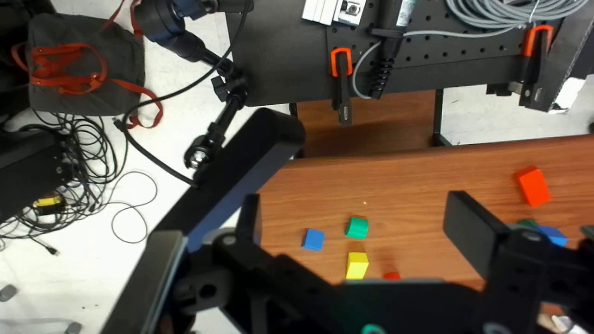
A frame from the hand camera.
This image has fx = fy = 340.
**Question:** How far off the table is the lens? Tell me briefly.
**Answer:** It's 19.4 in up.

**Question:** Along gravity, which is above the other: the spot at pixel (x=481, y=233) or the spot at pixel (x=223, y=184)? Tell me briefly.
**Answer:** It's the spot at pixel (x=481, y=233).

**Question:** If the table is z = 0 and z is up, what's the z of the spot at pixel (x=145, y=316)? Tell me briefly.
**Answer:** Its height is 17.3 in.

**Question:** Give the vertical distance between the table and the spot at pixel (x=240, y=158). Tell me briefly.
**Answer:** It's 10.8 in up.

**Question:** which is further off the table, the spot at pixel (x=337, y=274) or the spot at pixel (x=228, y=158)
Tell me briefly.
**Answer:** It's the spot at pixel (x=228, y=158).

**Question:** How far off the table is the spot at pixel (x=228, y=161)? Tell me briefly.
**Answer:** Its height is 10.6 in.

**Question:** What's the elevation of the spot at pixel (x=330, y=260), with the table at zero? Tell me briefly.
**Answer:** Its height is 0.0 in.

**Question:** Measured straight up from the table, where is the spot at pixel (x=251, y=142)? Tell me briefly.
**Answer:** Its height is 10.8 in.

